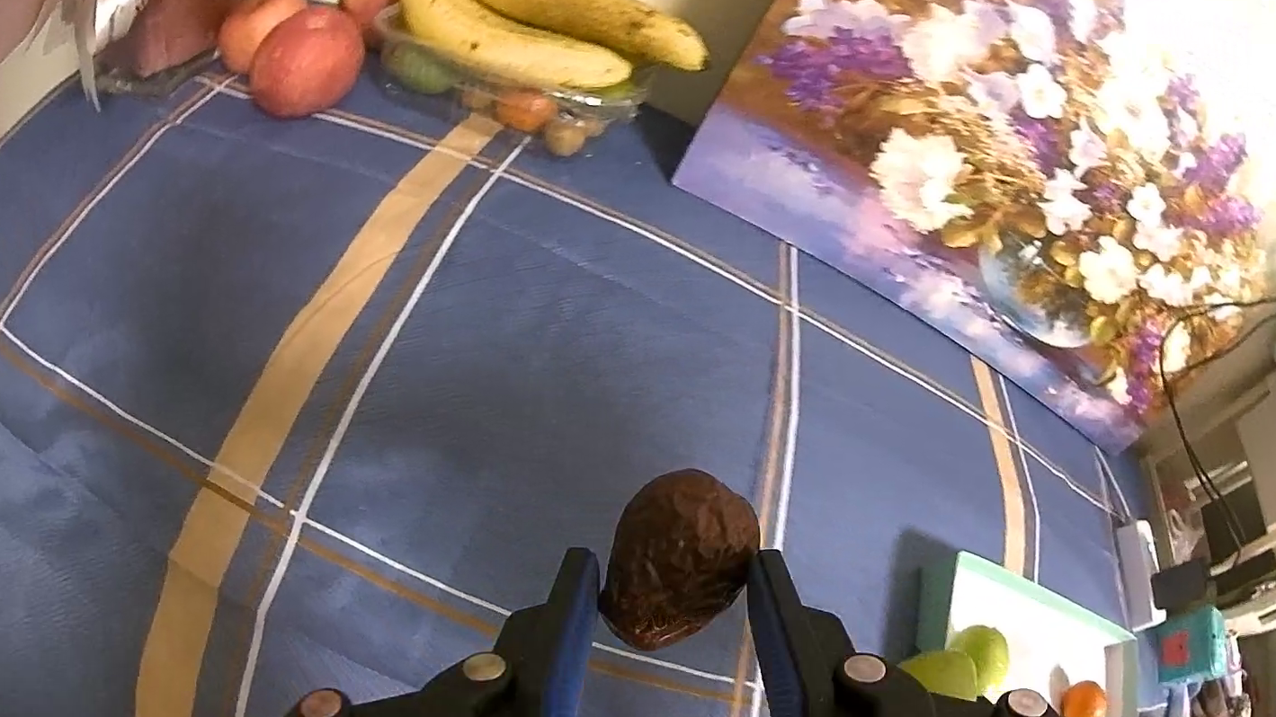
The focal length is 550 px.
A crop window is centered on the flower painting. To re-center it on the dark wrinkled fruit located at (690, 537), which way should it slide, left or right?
Left
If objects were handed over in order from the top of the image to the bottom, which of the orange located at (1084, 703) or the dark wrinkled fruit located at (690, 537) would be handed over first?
The dark wrinkled fruit
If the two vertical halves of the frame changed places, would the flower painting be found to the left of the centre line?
Yes
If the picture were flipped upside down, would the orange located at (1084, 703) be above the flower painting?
Yes
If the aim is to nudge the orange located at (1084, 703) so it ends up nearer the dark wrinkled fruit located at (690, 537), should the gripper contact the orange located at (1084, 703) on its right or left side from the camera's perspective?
Right
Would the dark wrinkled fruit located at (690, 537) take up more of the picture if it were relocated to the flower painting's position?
No
